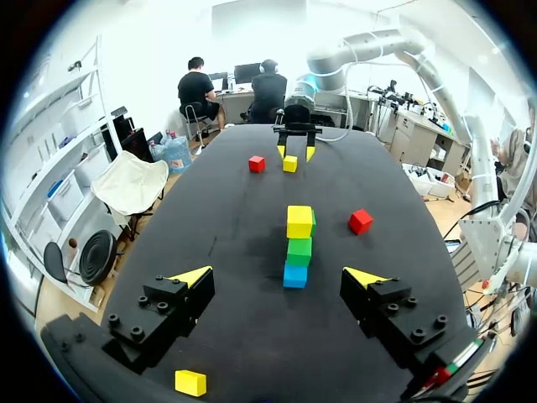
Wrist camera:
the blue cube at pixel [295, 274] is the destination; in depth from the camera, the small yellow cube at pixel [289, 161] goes closer
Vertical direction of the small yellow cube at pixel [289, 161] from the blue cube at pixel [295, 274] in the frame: up
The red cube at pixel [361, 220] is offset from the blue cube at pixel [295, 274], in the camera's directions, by 12.3 centimetres to the right, 6.5 centimetres up and 6.5 centimetres forward.
